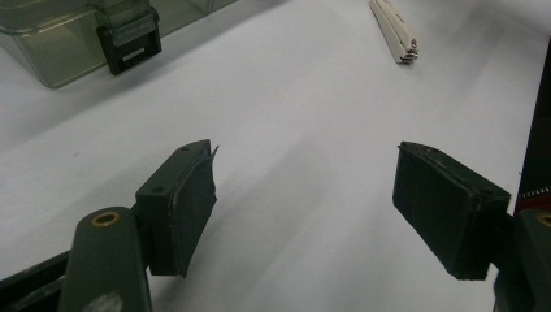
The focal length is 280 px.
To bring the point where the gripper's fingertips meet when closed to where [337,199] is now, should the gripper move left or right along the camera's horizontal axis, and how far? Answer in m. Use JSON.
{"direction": "right", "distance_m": 0.020}

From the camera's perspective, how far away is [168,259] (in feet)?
0.227

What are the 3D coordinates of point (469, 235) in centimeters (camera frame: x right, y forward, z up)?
(4.5, 6.3, -1.8)

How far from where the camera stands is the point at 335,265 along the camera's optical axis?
4.79 inches

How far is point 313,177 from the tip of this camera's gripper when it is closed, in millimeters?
29

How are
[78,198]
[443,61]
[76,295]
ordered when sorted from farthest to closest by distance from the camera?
1. [443,61]
2. [78,198]
3. [76,295]

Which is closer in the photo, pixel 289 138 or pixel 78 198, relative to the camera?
pixel 78 198

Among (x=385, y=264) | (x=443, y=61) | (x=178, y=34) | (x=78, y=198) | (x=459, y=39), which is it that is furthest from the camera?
(x=459, y=39)

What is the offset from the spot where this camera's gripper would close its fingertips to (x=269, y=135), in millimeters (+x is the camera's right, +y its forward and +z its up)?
(-13, 31, 17)

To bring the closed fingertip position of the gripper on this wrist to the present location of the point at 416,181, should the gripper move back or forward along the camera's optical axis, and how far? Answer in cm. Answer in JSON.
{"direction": "back", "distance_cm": 3.5}

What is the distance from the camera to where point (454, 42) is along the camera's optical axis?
0.793 ft

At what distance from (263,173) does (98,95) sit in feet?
0.274

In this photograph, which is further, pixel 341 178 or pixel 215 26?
pixel 215 26

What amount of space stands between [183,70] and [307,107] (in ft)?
0.229

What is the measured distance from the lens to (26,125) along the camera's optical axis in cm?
11.3

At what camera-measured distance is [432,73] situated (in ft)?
0.694

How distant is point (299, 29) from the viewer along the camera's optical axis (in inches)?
7.55

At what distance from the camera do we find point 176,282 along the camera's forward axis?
0.334 feet

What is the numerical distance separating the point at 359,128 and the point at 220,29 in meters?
0.102

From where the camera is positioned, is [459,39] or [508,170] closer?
[508,170]

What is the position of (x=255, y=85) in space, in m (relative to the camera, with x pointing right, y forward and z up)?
(-0.010, 0.157, 0.039)

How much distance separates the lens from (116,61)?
0.408 feet

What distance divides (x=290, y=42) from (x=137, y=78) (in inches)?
3.82

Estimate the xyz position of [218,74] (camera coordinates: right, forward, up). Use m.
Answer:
(-0.030, 0.153, 0.044)

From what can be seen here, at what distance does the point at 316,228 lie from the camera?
0.127m

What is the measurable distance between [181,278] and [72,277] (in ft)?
0.194

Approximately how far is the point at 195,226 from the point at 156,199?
0.066ft
